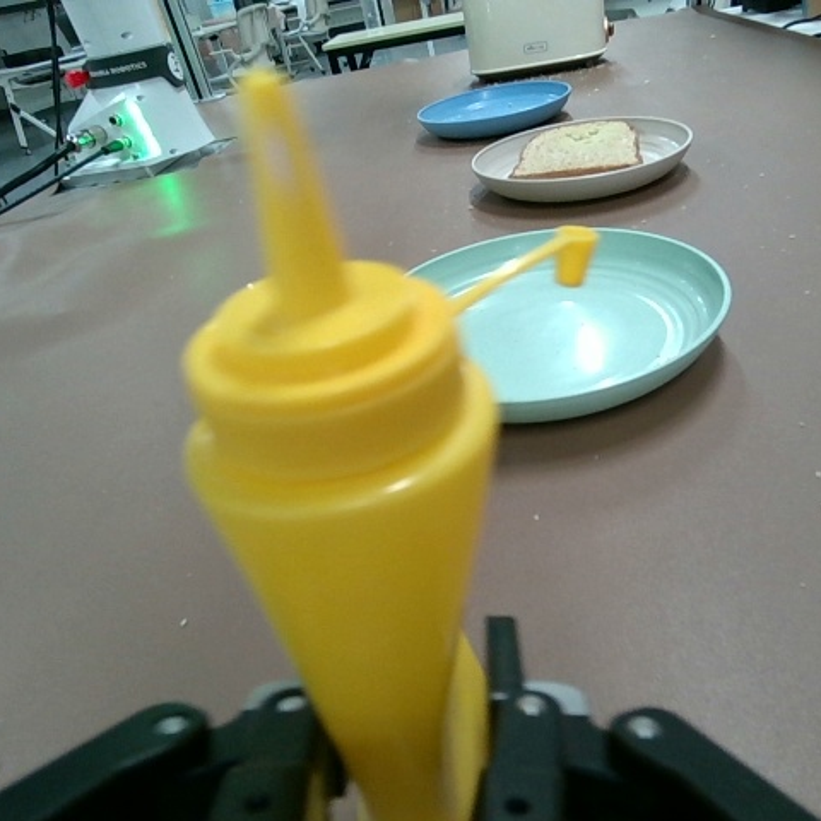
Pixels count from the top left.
the mint-green plate at [565, 351] ahead of fingertips along the tool axis	20 centimetres.
pre-approach gripper alignment for the yellow squeeze bottle at [341, 440]	0 centimetres to the left, then 7 centimetres up.
Tool tip up/down in camera frame to the mint-green plate at [565, 351]	Up.
left or right from the gripper to the mint-green plate at [565, 351]	Right.
